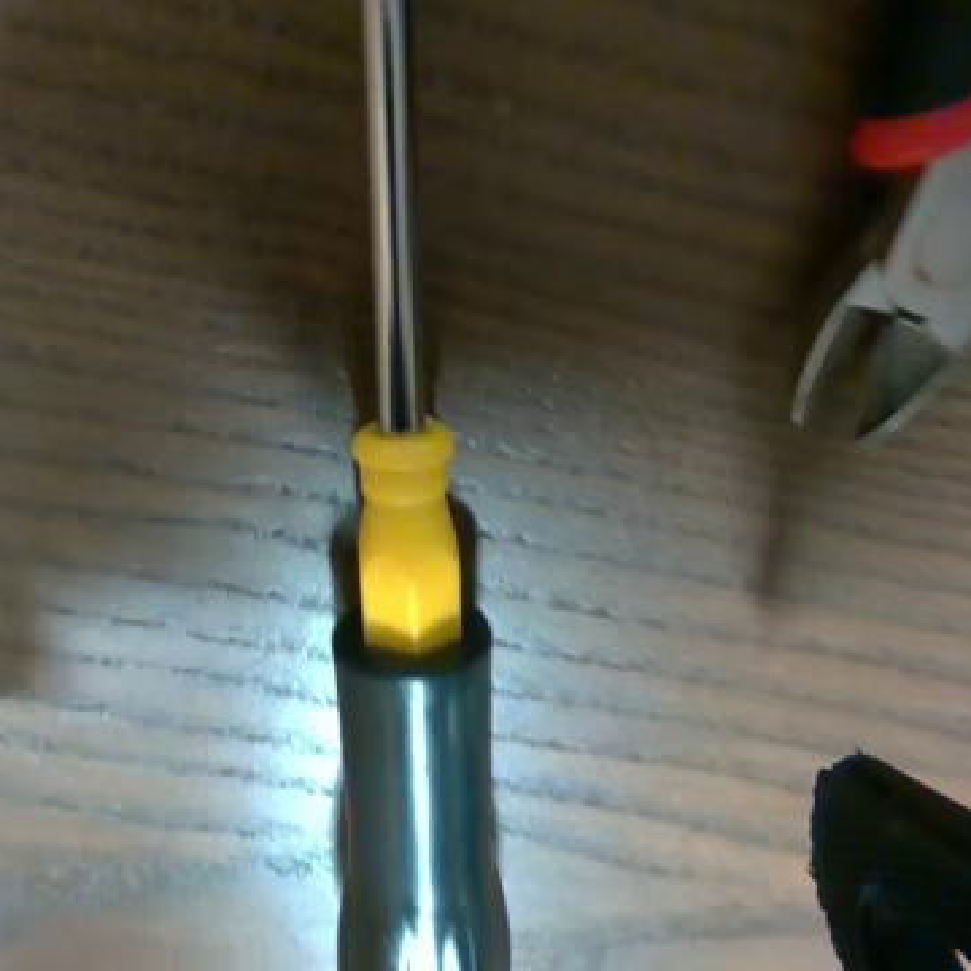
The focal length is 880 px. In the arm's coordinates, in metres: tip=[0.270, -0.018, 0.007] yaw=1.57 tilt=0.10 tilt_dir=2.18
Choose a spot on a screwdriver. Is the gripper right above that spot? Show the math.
Screwdriver: at (403, 527)
Where the gripper would land: (374, 774)
Offset right in the picture ≈ 0.003 m
Offset up in the picture ≈ 0.028 m
Picture right, in the arm's axes = (cos(yaw), sin(yaw)) = (cos(1.57), sin(1.57)) = (0.001, 1.000)
Picture up, in the arm's axes = (-sin(yaw), cos(yaw)) = (-1.000, 0.001)
Move = offset right × picture right + offset up × picture up = 0.003 × (0.001, 1.000) + 0.028 × (-1.000, 0.001) = (-0.028, 0.003) m
New position = tip + move = (0.270, -0.018) + (-0.028, 0.003) = (0.242, -0.015) m
Length of the move = √((-0.028)² + 0.003²) = 0.028 m
Lined up (within 0.02 m)? 0.028 ≥ 0.02, so no
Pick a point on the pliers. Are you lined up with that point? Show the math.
Pliers: at (923, 284)
Where the gripper would land: (374, 774)
Offset right in the picture ≈ 0.055 m
Offset up in the picture ≈ 0.054 m
Picture right, in the arm's axes = (cos(yaw), sin(yaw)) = (cos(1.57), sin(1.57)) = (0.001, 1.000)
Picture up, in the arm's axes = (-sin(yaw), cos(yaw)) = (-1.000, 0.001)
Move = offset right × picture right + offset up × picture up = 0.055 × (0.001, 1.000) + 0.054 × (-1.000, 0.001) = (-0.054, 0.055) m
New position = tip + move = (0.270, -0.018) + (-0.054, 0.055) = (0.216, 0.037) m
Length of the move = √((-0.054)² + 0.055²) = 0.077 m
Lined up (within 0.02 m)? 0.077 ≥ 0.02, so no
